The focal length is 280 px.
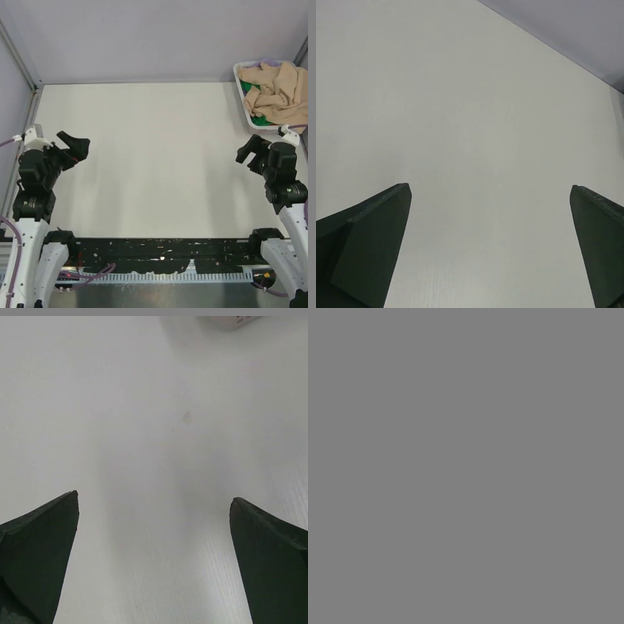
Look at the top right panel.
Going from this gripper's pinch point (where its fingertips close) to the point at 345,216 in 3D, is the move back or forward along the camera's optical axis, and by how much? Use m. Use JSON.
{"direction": "back", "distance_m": 0.049}

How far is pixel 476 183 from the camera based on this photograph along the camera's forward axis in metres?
0.416

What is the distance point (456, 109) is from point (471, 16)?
219 mm

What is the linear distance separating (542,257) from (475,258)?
0.124 metres

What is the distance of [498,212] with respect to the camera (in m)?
0.420

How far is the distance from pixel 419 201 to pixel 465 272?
11.1cm

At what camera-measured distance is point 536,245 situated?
436 millimetres

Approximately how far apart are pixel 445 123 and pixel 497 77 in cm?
16.1

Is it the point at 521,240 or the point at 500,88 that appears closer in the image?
the point at 521,240

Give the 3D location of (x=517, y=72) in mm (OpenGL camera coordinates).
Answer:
(97, 164, -552)

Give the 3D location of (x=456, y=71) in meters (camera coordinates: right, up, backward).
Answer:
(-0.021, 0.138, -0.469)

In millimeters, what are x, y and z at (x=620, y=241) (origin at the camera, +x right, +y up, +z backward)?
(50, -29, -87)

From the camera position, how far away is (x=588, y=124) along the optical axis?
2.069 feet

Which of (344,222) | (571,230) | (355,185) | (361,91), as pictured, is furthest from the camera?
(571,230)

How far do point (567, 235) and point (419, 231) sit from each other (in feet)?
0.889

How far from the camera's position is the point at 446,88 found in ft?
1.462

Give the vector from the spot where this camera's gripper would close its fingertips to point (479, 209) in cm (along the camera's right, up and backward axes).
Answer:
(0.5, -6.2, -25.6)

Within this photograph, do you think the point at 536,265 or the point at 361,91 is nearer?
the point at 361,91

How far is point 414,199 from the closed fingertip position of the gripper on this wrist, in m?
0.231

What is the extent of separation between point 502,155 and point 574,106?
274 mm

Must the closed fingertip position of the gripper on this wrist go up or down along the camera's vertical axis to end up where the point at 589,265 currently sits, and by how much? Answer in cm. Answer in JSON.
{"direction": "down", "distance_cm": 3.0}

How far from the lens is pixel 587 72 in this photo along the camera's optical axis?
27.81 inches

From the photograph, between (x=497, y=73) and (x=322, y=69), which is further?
(x=497, y=73)

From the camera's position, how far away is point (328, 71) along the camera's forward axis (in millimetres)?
360

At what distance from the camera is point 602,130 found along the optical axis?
2.143 feet

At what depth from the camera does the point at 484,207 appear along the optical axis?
411mm

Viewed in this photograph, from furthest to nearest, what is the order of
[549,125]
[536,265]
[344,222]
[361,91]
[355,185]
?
[549,125]
[536,265]
[361,91]
[355,185]
[344,222]
